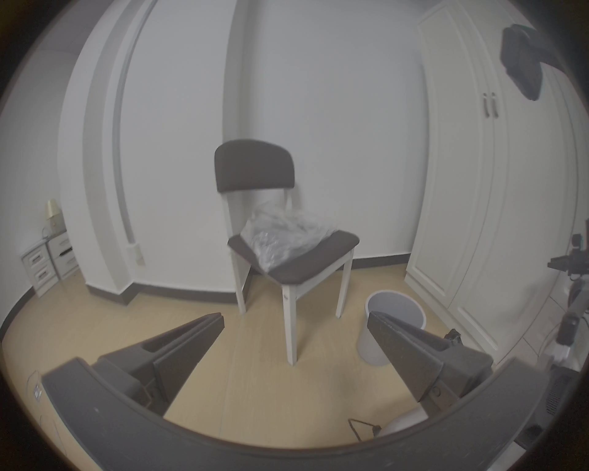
From the look of it, pixel (x=259, y=92) is 68 cm from the camera.
From where the picture was taken, pixel (x=207, y=244) is about 69 cm away.
The straight-line distance between pixel (x=259, y=92) and pixel (x=162, y=273) is 116 cm.
The camera sees pixel (x=262, y=331) at a depth of 66 cm.
Pixel (x=215, y=136) is at a depth of 53 cm.
